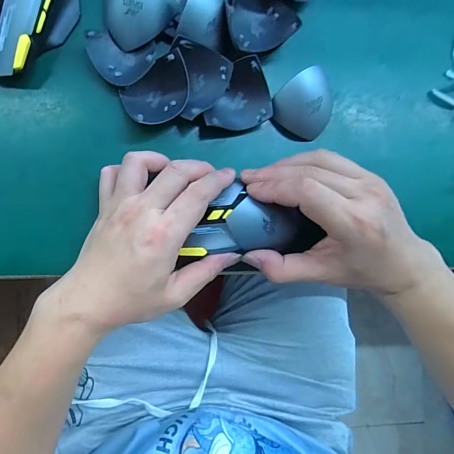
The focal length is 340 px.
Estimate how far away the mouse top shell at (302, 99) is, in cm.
30.0
